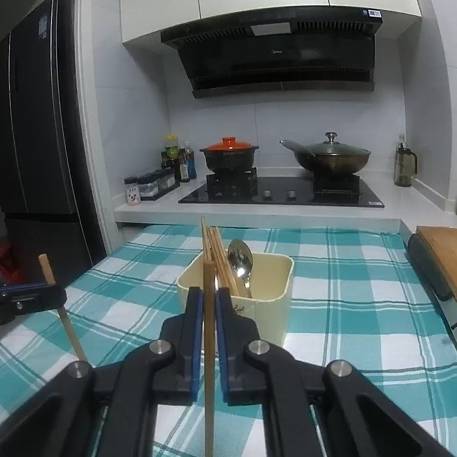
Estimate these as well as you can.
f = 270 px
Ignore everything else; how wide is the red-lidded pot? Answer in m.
0.202
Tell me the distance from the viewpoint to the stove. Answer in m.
0.887
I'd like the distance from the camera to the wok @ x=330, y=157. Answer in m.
0.830
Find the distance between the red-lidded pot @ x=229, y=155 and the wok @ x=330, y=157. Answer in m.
0.391
